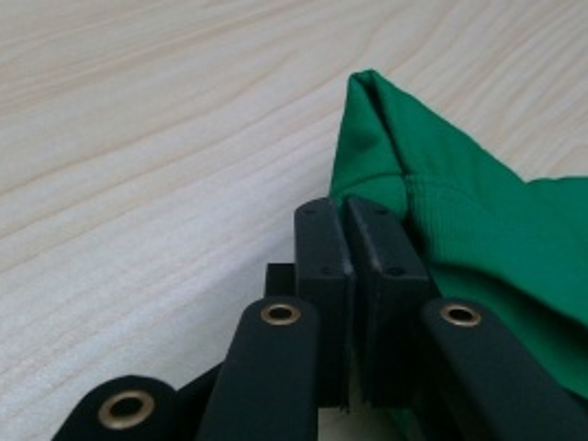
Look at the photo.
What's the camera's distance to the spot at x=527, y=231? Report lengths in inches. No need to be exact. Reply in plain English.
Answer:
The camera is 6 inches from the spot at x=527, y=231.
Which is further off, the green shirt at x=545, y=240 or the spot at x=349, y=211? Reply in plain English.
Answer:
That would be the green shirt at x=545, y=240.
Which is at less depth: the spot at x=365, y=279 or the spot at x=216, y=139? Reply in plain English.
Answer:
The spot at x=365, y=279 is closer to the camera.
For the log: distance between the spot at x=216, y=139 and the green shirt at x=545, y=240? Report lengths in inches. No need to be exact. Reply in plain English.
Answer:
My estimate is 5 inches.
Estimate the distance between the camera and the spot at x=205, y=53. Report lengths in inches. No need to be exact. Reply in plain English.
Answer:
It's about 8 inches away.
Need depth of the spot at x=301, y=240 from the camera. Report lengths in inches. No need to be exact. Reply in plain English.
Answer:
Roughly 4 inches from the viewpoint.
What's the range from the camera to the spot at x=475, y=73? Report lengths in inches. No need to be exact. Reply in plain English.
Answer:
That's 8 inches.
